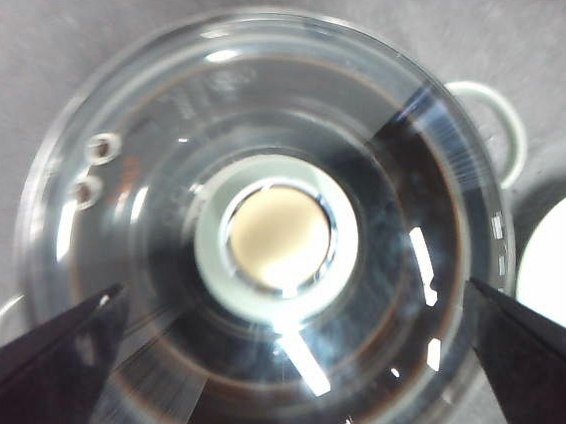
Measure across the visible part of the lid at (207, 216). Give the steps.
Physical size ≈ 24.7 cm
Endpoints: (19, 216), (506, 216)
Apparent size = 506 - 19 = 487 px
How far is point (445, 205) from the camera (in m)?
0.264
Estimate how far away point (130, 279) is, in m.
0.273
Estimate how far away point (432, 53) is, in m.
0.401
